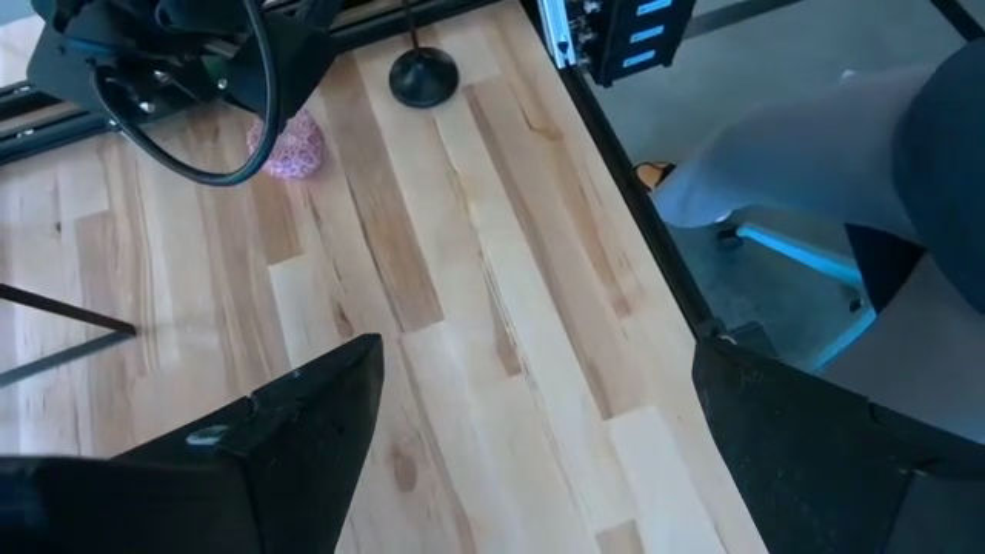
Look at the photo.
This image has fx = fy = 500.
1. I'm aiming for the patterned dome-shaped holder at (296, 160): left or right from here?
A: right B: left
B
2. Up or down, and how much, to bring the fingers in line with the patterned dome-shaped holder in the wrist camera picture?
up by 5 mm
3. From the tips of the fingers, how far forward along the approach axis is the patterned dome-shaped holder?
A: 764 mm B: 363 mm
B
